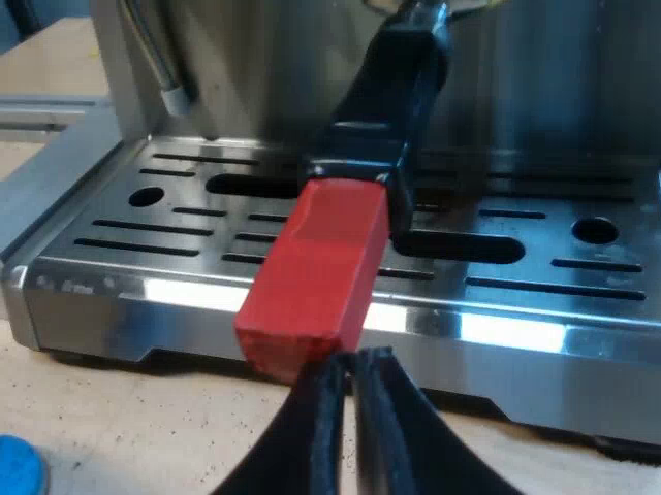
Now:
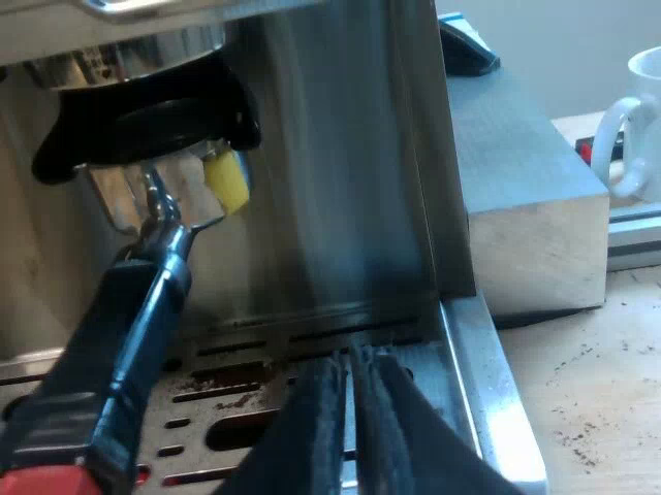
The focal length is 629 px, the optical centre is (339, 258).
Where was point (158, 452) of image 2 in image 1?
hidden
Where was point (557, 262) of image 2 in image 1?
out of view
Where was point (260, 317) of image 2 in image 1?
[456, 148]
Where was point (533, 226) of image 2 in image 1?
out of view
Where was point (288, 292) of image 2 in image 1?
[493, 127]
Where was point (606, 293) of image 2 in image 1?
out of view
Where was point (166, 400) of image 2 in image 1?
hidden
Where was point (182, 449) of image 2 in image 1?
hidden
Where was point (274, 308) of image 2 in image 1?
[473, 142]
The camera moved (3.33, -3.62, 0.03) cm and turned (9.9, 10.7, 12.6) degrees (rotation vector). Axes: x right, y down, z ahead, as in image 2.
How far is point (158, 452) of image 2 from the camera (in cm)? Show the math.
Match in image 1: hidden, so can't triangulate
Estimated depth ≈ 27.5 cm
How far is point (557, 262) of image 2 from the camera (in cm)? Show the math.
Match in image 1: out of view, so can't triangulate
Estimated depth ≈ 36.4 cm
